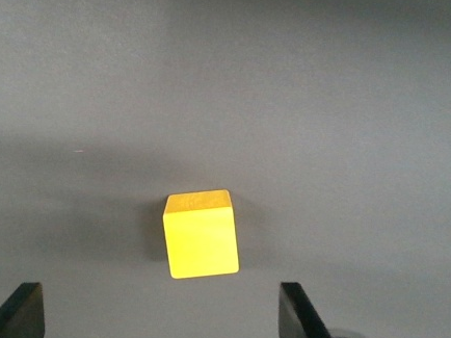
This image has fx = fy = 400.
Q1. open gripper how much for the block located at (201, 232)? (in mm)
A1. around 50 mm

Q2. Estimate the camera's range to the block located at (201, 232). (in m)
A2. around 0.285 m

